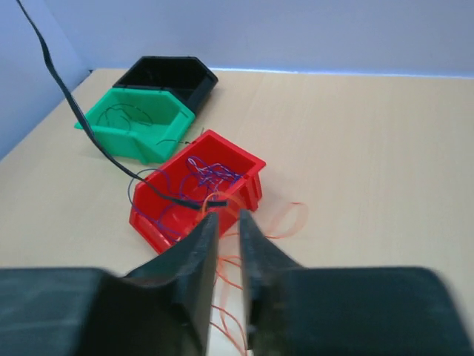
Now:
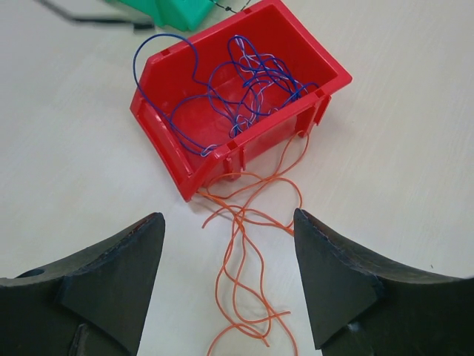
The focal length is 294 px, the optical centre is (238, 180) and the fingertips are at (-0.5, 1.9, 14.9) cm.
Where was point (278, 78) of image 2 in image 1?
[225, 176]
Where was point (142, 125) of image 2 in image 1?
[139, 231]
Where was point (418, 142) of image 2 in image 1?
[337, 192]
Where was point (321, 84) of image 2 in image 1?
[247, 171]
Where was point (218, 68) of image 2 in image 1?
[185, 181]
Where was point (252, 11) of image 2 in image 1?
[196, 141]
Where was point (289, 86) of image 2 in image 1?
[234, 179]
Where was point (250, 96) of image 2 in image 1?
[210, 193]
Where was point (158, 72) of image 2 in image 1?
[143, 192]
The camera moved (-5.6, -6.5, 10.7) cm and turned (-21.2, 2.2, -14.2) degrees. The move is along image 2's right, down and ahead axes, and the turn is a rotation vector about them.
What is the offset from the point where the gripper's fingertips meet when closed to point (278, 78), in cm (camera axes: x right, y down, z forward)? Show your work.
Match in image 1: (225, 176)
Lens distortion: small
Without the rotation = (225, 176) rotated by (21.2, -2.2, 14.2) degrees = (228, 57)
Disparity in x = 228 - 278 = -50 px
Pixels from centre = 228 - 238 = -10 px
Depth = (focal length × move right - pixels from centre × move ahead) / disparity = (294 × (-5.6) - (-10) × 10.7) / (-50) = (-1646.4 - (-107)) / (-50) = -1539.4 / (-50) = 30.8 cm
Right of the camera = (x - centre x) × depth / focal length = (278 - 238) × 30.8 / 294 = 4.2 cm
Down from the camera = (y - centre y) × depth / focal length = (78 - 180) × 30.8 / 294 = -10.7 cm
From the fingertips = (right, down, depth) - fingertips = (4.2, -10.7, 30.8) - (-0.5, 1.9, 14.9) = (4.7, -12.6, 15.9) cm
Would closing now pinch that exact spot? no
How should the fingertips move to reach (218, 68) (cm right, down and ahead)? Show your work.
Match in image 1: (185, 181)
Lens distortion: small
Without the rotation = (185, 181) rotated by (21.2, -2.2, 14.2) degrees = (184, 52)
Disparity in x = 184 - 218 = -34 px
Pixels from centre = 184 - 238 = -54 px
Depth = (focal length × move right - pixels from centre × move ahead) / disparity = (294 × (-5.6) - (-54) × 10.7) / (-34) = (-1646.4 - (-577.8)) / (-34) = -1068.6 / (-34) = 31.4 cm
Right of the camera = (x - centre x) × depth / focal length = (218 - 238) × 31.4 / 294 = -2.1 cm
Down from the camera = (y - centre y) × depth / focal length = (68 - 180) × 31.4 / 294 = -12.0 cm
From the fingertips = (right, down, depth) - fingertips = (-2.1, -12.0, 31.4) - (-0.5, 1.9, 14.9) = (-1.6, -13.9, 16.5) cm
Would closing now pinch that exact spot? no
